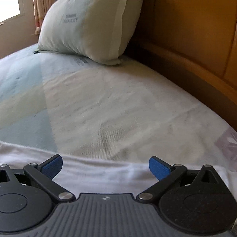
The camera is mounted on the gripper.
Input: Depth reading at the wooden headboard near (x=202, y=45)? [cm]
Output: 25.1
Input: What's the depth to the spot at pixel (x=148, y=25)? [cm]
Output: 35.9
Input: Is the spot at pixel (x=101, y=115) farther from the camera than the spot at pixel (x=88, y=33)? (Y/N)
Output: N
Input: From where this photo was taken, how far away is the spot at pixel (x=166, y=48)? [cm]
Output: 34.1
